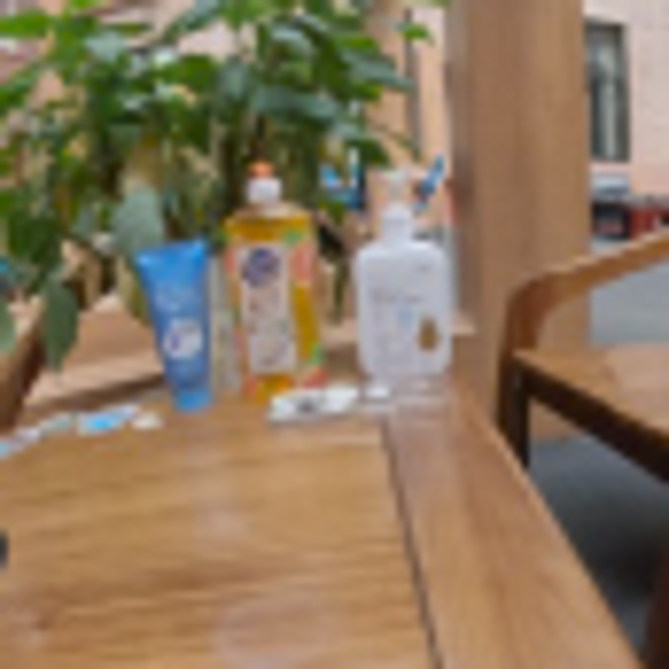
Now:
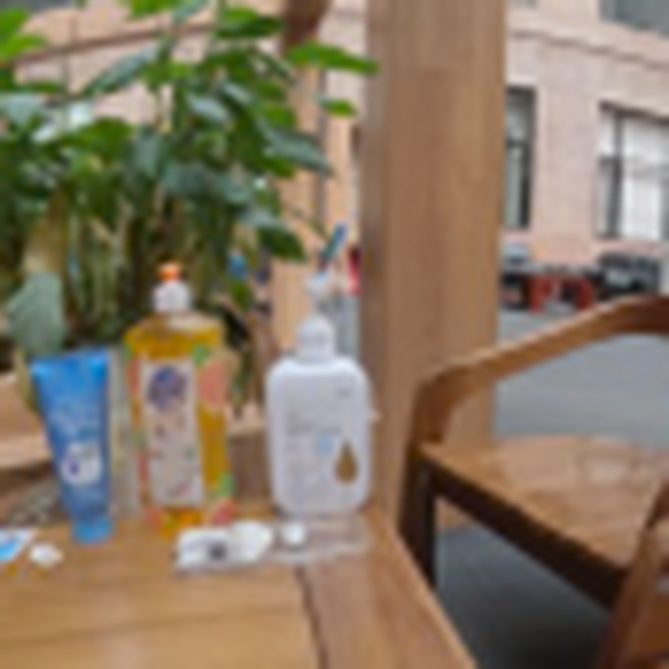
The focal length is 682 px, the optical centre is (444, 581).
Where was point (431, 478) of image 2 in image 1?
[524, 379]
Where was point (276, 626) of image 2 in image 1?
[357, 459]
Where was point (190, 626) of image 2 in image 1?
[278, 461]
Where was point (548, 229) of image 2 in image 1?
[647, 161]
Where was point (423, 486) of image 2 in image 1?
[517, 388]
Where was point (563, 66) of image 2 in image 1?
[651, 2]
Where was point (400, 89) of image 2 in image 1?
[478, 21]
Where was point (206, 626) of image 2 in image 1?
[292, 461]
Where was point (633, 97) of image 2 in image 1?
out of view
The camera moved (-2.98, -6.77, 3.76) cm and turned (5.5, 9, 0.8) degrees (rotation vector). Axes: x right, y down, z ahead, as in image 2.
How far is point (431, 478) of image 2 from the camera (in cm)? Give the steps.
Same point in image 1: (524, 379)
Lens distortion: too large to triangulate
Estimated depth ≈ 126.5 cm
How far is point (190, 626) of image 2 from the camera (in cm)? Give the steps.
Same point in image 1: (278, 461)
Lens distortion: too large to triangulate
Estimated depth ≈ 41.8 cm
